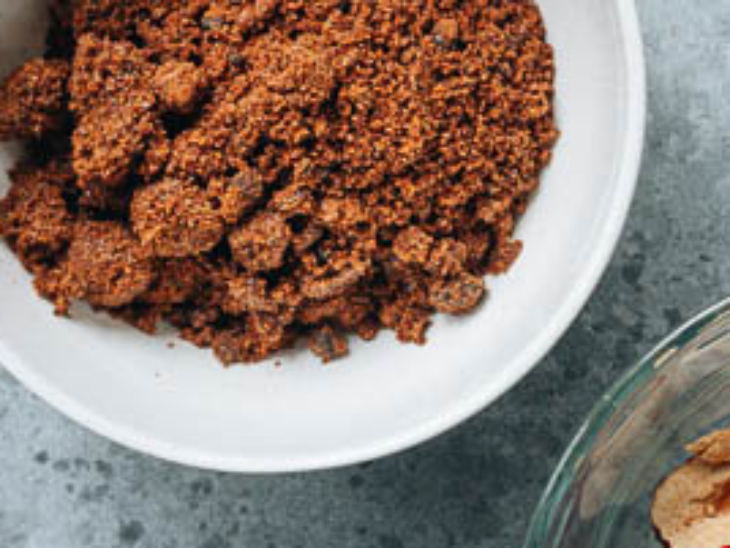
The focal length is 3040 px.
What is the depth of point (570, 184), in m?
0.472
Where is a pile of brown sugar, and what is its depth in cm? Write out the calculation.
Pixel: (279, 110)
Edges: (4, 194), (548, 39)
Apparent span = √((548 − 4)² + (194 − 39)²) = 566 px
Physical span ≈ 8.7 cm
Distance from the camera = focal length × physical span ÷ apparent span = 3040 × 8.7 ÷ 566 = 46.7 cm
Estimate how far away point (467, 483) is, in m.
0.500
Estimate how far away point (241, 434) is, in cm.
47.4
